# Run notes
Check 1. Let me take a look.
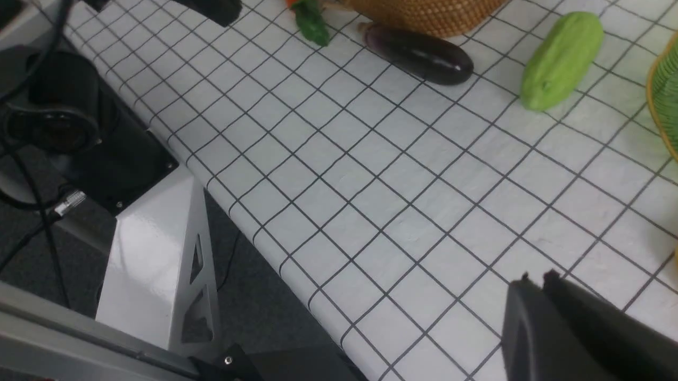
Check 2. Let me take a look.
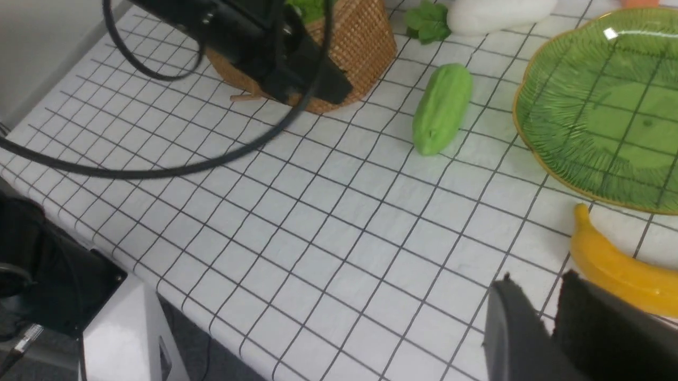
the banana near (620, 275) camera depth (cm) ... 38.0
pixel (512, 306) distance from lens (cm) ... 9.5
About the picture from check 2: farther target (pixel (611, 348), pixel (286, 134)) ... pixel (286, 134)
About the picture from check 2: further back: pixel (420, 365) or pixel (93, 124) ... pixel (93, 124)
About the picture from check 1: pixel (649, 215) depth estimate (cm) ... 39.8
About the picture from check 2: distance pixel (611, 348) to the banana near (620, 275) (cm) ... 33.5
